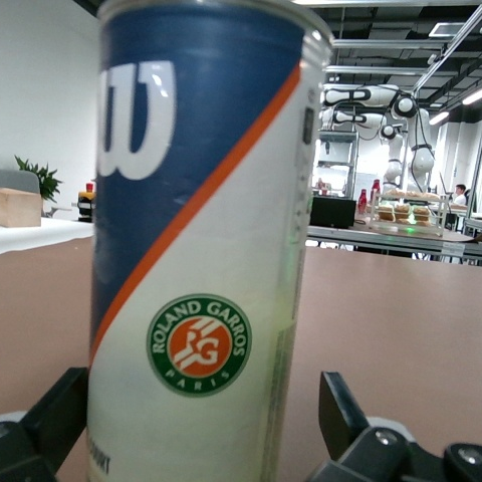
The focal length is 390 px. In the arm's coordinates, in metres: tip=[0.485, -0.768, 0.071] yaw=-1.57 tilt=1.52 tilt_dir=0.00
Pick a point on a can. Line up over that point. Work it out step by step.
Can: at (195, 201)
Spot straight below the gripper: below the image
Offset right in the image ≈ -0.005 m
Offset up in the image ≈ -0.057 m, ignoring height (the point only appears above the landing spot because of the viewpoint)
Image right, in the arm's axes = (cos(yaw), sin(yaw)) = (cos(-1.57), sin(-1.57)) = (0.001, -1.000)
Image up, in the arm's axes = (-sin(yaw), cos(yaw)) = (1.000, 0.001)
Move = offset right × image right + offset up × image up = -0.005 × (0.001, -1.000) + (-0.057) × (1.000, 0.001) = (-0.057, 0.005) m
New position = tip + move = (0.485, -0.768) + (-0.057, 0.005) = (0.428, -0.763) m
Length of the move = √((-0.057)² + 0.005²) = 0.057 m
Lined up before moving (within 0.02 m)? 0.057 ≥ 0.02, so no
